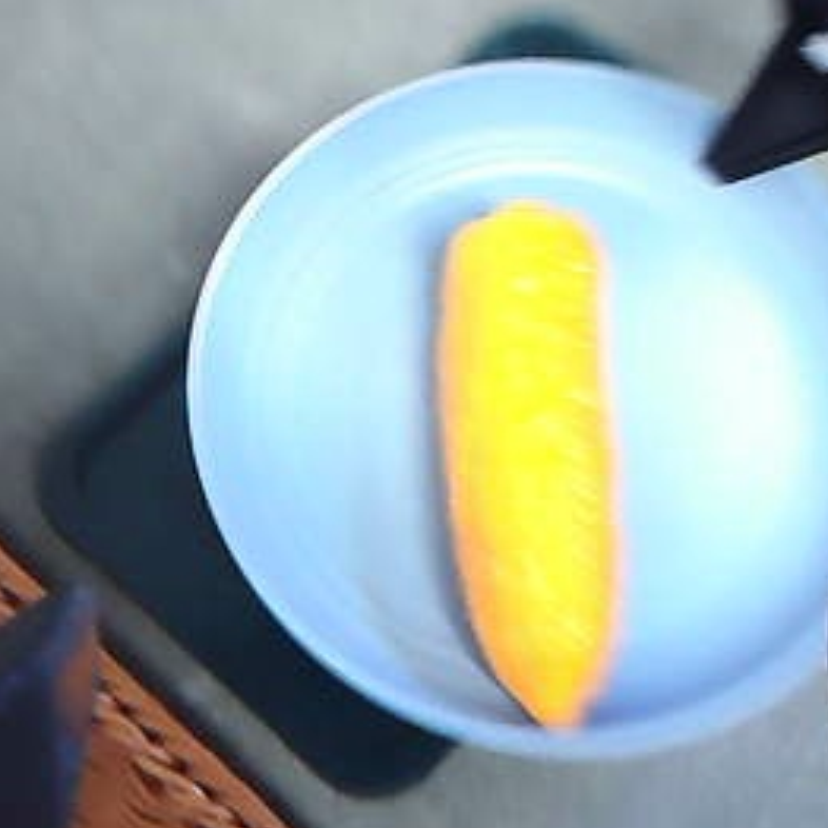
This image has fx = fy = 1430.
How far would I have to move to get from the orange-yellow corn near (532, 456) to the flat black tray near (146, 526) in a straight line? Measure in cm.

It comes to 14.4 cm.

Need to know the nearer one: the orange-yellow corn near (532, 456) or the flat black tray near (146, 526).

The orange-yellow corn is closest.

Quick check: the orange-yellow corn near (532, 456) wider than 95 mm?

No

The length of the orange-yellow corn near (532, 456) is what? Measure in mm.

150 mm or so.

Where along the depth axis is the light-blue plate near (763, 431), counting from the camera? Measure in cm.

Maybe 45.1 cm.

